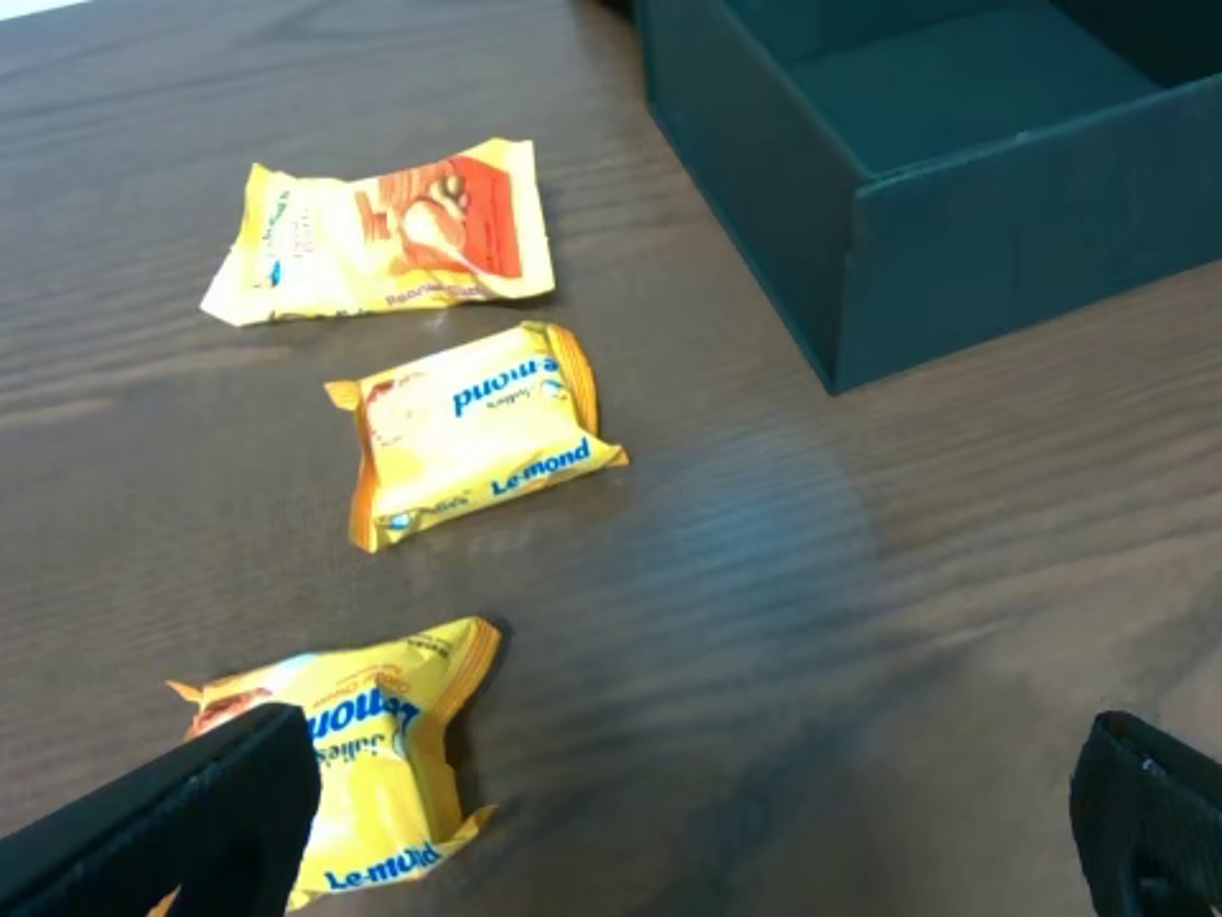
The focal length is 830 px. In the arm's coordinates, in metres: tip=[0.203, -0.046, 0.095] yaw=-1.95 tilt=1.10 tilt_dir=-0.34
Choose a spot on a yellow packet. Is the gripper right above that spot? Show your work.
Yellow packet: pixel (418, 238)
Where the gripper would land: (719, 906)
Error right in the image: about -0.097 m
Error up in the image: about 0.198 m
Image right, in the arm's axes = (cos(yaw), sin(yaw)) = (cos(-1.95), sin(-1.95)) = (-0.370, -0.929)
Image up, in the arm's axes = (-sin(yaw), cos(yaw)) = (0.929, -0.370)
Move = error right * image right + error up * image up = -0.097 * (-0.370, -0.929) + 0.198 * (0.929, -0.370) = (0.220, 0.017) m
Goal = tip + move = (0.203, -0.046) + (0.220, 0.017) = (0.423, -0.029) m
Distance to move = sqrt(0.220^2 + 0.017^2) = 0.221 m
Lined up (within 0.02 m)? 0.221 >= 0.02, so no
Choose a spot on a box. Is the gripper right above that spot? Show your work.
Box: pixel (973, 161)
Where the gripper would land: (719, 906)
Error right in the image: about 0.069 m
Error up in the image: about 0.151 m
Image right, in the arm's axes = (cos(yaw), sin(yaw)) = (cos(-1.95), sin(-1.95)) = (-0.370, -0.929)
Image up, in the arm's axes = (-sin(yaw), cos(yaw)) = (0.929, -0.370)
Move = error right * image right + error up * image up = 0.069 * (-0.370, -0.929) + 0.151 * (0.929, -0.370) = (0.115, -0.120) m
Goal = tip + move = (0.203, -0.046) + (0.115, -0.120) = (0.318, -0.166) m
Distance to move = sqrt(0.115^2 + (-0.120)^2) = 0.166 m
Lined up (within 0.02 m)? 0.166 >= 0.02, so no
